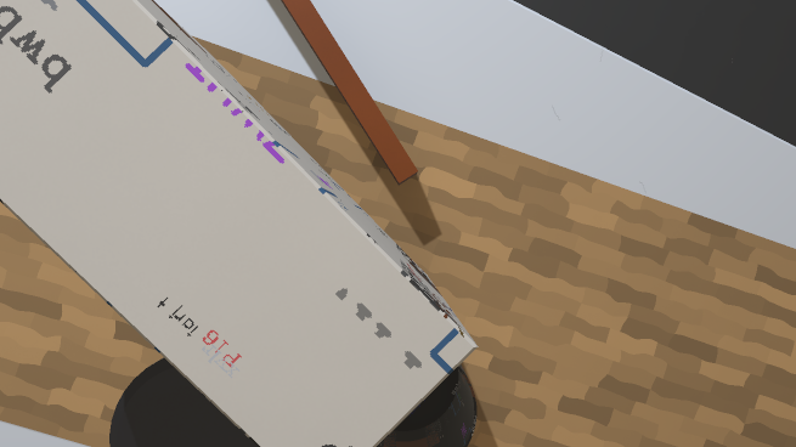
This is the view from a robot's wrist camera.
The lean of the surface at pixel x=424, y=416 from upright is 90 degrees.
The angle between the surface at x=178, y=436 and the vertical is 90 degrees.
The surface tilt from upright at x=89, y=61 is 90 degrees.
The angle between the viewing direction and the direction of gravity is 1 degree.
